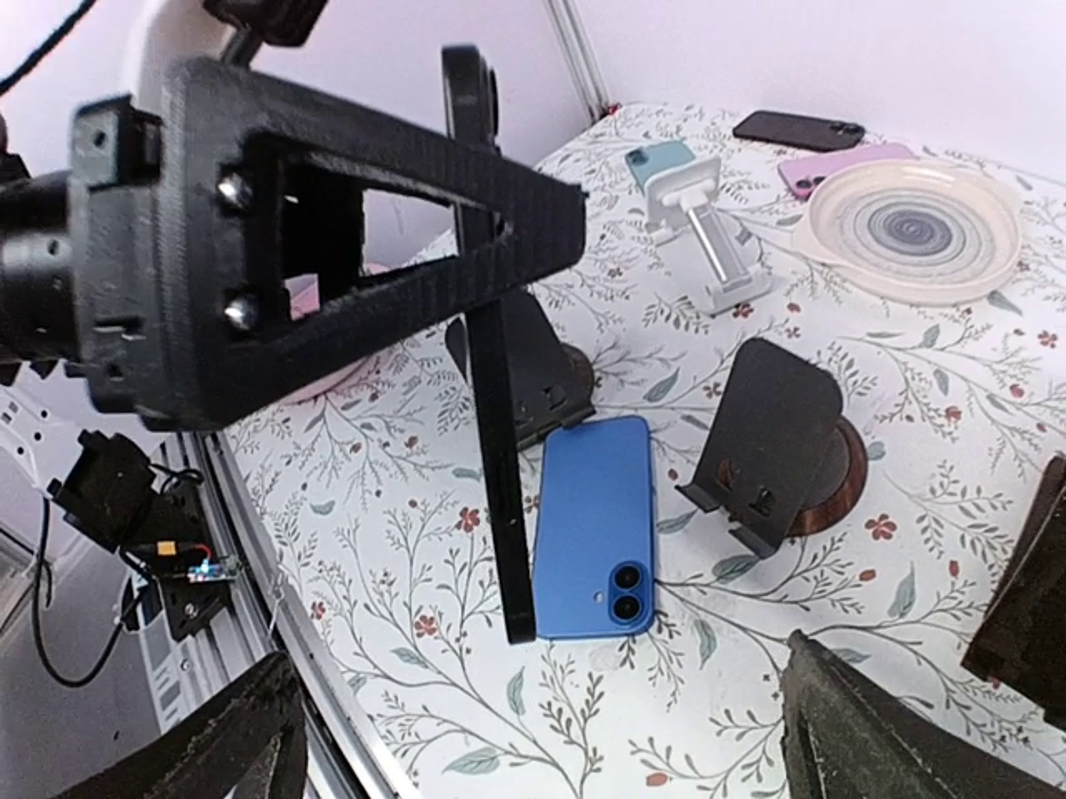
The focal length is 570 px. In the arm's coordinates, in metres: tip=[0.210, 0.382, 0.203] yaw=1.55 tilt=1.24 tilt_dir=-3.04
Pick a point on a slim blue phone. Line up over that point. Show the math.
Slim blue phone: at (593, 558)
Spot straight below the gripper: (685, 771)
Offset right in the image ≈ -0.035 m
Offset up in the image ≈ 0.124 m
Image right, in the arm's axes = (cos(yaw), sin(yaw)) = (cos(1.55), sin(1.55)) = (0.021, 1.000)
Image up, in the arm's axes = (-sin(yaw), cos(yaw)) = (-1.000, 0.021)
Move = offset right × image right + offset up × image up = -0.035 × (0.021, 1.000) + 0.124 × (-1.000, 0.021) = (-0.125, -0.032) m
New position = tip + move = (0.210, 0.382) + (-0.125, -0.032) = (0.085, 0.350) m
Length of the move = √((-0.125)² + (-0.032)²) = 0.129 m
Lined up to begin with (within 0.02 m)? 0.129 ≥ 0.02, so no
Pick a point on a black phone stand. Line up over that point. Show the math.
Black phone stand: at (760, 466)
Spot straight below the gripper: (685, 771)
Offset right in the image ≈ 0.066 m
Offset up in the image ≈ 0.137 m
Image right, in the arm's axes = (cos(yaw), sin(yaw)) = (cos(1.55), sin(1.55)) = (0.021, 1.000)
Image up, in the arm's axes = (-sin(yaw), cos(yaw)) = (-1.000, 0.021)
Move = offset right × image right + offset up × image up = 0.066 × (0.021, 1.000) + 0.137 × (-1.000, 0.021) = (-0.136, 0.069) m
New position = tip + move = (0.210, 0.382) + (-0.136, 0.069) = (0.074, 0.451) m
Length of the move = √((-0.136)² + 0.069²) = 0.153 m
Lined up to begin with (within 0.02 m)? 0.153 ≥ 0.02, so no
